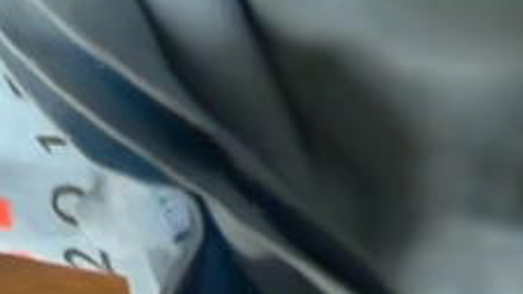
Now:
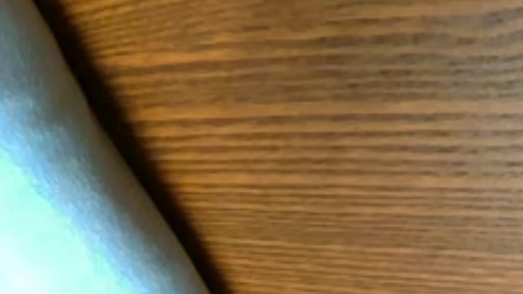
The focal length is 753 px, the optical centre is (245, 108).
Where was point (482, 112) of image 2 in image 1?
out of view
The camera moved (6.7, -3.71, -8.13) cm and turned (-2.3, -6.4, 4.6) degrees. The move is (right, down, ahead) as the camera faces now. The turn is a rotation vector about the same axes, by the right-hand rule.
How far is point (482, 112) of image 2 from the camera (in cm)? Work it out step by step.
In image 1: out of view, so can't triangulate
Estimated depth ~ 15.1 cm
